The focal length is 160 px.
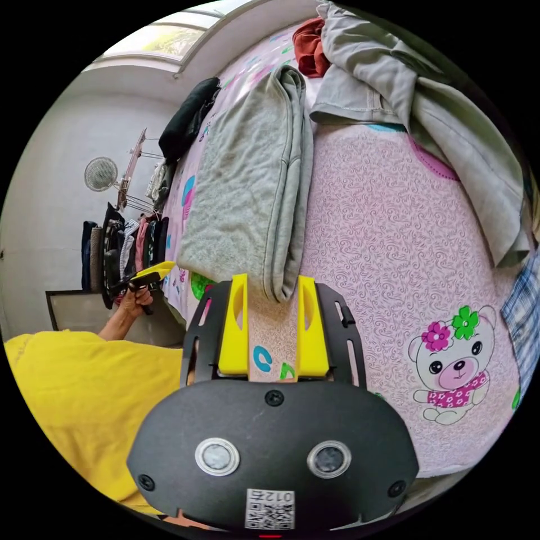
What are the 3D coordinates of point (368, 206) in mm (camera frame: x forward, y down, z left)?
(143, -76, -106)

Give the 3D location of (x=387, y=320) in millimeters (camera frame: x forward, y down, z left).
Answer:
(131, 46, -119)

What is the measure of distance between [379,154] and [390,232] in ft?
0.320

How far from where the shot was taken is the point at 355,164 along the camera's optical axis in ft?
0.479

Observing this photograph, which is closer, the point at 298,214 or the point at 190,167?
the point at 298,214

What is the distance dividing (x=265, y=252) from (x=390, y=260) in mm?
137

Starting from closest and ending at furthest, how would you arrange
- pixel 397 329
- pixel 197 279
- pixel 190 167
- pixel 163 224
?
pixel 397 329
pixel 197 279
pixel 190 167
pixel 163 224

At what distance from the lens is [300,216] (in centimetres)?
18.7

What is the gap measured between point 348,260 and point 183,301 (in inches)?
21.62

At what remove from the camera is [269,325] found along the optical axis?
221 mm

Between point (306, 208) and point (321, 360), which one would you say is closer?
point (321, 360)

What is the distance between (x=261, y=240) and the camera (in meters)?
0.189

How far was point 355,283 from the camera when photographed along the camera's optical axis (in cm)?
15.5

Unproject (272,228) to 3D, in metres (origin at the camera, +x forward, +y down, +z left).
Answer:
(0.177, -0.054, -0.002)

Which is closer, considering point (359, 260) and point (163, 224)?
point (359, 260)

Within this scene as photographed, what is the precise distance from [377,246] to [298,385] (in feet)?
0.501

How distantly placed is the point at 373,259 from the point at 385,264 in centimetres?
1.3

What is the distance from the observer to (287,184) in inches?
6.79

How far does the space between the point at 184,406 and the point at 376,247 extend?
0.616ft

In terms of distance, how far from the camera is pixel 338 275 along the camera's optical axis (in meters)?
0.168

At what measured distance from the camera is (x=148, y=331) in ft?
5.276

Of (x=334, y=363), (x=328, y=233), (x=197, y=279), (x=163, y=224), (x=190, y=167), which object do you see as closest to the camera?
(x=334, y=363)

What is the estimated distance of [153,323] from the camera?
5.442 ft
